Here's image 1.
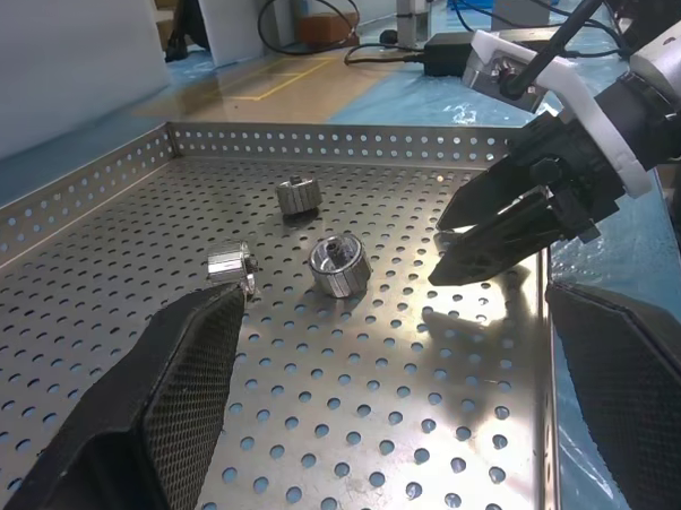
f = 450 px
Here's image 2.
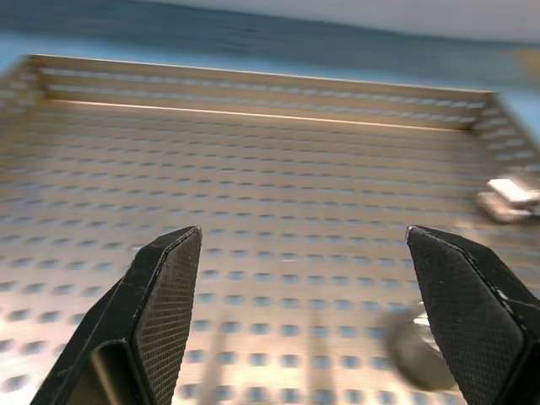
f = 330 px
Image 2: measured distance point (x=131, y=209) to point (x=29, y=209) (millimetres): 66
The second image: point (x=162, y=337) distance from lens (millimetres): 68
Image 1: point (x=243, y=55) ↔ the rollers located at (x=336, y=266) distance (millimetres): 893
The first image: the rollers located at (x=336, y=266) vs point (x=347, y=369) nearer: point (x=347, y=369)
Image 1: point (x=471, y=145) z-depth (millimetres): 395
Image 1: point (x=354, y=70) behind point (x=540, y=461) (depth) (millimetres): 624
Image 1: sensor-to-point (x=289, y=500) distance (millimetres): 175
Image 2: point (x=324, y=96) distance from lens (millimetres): 305
